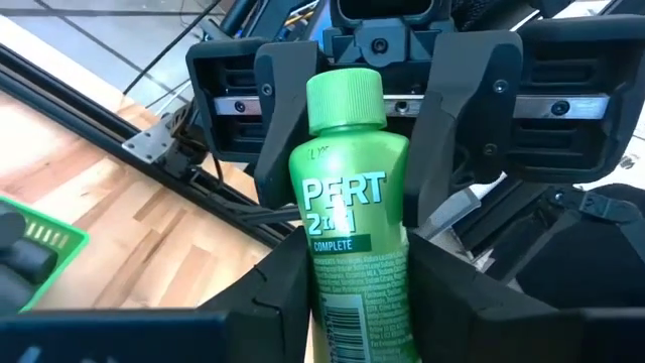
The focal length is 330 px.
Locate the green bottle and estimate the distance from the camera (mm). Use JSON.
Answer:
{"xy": [350, 242], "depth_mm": 83}

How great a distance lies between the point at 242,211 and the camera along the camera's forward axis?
22.14 inches

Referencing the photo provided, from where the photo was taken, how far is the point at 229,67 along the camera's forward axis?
0.158 m

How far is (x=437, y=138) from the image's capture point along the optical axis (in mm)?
94

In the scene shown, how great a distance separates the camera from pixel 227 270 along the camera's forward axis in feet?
1.601

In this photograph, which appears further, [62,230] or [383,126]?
[62,230]

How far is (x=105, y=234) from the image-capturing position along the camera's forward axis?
1.307 ft

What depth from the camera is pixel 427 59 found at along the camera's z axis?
0.139 meters

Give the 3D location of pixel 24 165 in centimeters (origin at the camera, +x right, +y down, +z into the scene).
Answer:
(-36.7, -2.3, 39.5)

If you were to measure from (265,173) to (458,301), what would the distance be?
0.199ft

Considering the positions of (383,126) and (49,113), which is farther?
(49,113)

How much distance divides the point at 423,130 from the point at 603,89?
0.266ft

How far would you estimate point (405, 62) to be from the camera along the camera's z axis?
142 mm

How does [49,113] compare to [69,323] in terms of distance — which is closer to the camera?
[69,323]

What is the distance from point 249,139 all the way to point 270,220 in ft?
1.340

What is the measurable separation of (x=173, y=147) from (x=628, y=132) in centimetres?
51.6

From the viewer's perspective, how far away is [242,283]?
0.067 metres

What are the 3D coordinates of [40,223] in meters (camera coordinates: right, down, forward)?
(-0.265, 0.036, 0.301)
